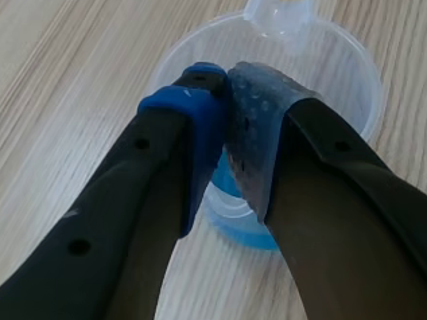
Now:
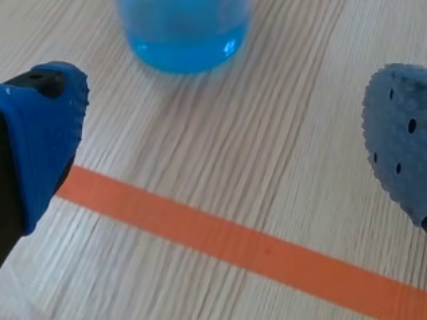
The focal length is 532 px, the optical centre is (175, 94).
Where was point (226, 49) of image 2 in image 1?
hidden
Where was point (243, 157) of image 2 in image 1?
out of view
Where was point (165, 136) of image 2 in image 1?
out of view
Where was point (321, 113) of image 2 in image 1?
out of view
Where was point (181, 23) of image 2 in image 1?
hidden
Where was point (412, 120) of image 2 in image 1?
on the gripper
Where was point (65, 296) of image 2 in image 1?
out of view
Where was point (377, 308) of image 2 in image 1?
out of view
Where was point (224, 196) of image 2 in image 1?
out of view
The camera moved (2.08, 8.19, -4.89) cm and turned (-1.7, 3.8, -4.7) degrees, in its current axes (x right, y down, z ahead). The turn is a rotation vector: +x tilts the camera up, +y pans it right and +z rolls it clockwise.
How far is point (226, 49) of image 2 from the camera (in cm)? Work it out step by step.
In image 1: hidden, so can't triangulate
Estimated depth ≈ 31.0 cm
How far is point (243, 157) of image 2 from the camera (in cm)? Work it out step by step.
In image 1: out of view, so can't triangulate
Estimated depth ≈ 28.2 cm
